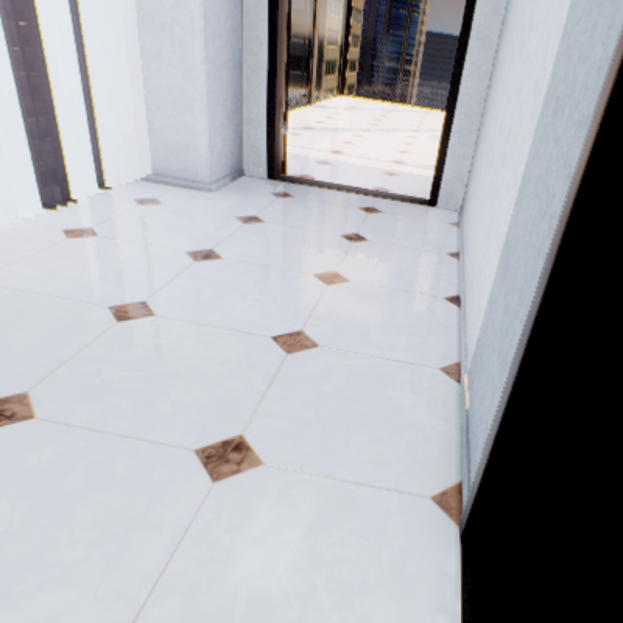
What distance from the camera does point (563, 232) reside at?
35.6 inches

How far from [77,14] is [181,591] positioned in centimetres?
404

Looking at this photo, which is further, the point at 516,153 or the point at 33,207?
the point at 33,207

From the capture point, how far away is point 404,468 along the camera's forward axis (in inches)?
61.0

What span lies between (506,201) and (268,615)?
61.1 inches

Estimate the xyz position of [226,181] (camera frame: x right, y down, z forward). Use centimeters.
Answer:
(-68, -107, 444)

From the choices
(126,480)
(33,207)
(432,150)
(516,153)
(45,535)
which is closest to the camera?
(45,535)

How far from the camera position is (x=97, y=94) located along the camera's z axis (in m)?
4.11

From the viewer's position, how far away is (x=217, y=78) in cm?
401

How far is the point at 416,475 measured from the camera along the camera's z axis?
1521 mm

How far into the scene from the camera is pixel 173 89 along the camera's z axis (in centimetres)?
394

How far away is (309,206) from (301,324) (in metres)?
1.96

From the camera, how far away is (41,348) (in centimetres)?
206

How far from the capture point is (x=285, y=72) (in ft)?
15.0

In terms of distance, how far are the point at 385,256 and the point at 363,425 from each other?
5.68 ft

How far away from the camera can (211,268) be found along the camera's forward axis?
285 cm

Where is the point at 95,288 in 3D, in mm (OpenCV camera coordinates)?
(-1002, -91, 2536)

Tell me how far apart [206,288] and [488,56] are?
2.93 m

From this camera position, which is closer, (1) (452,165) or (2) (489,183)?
(2) (489,183)

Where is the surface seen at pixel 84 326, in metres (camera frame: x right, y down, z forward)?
(-0.93, 0.08, 2.22)

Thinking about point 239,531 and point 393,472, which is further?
point 393,472

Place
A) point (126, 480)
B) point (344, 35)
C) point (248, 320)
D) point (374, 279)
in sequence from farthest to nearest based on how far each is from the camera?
point (344, 35) → point (374, 279) → point (248, 320) → point (126, 480)

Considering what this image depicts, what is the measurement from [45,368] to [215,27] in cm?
294
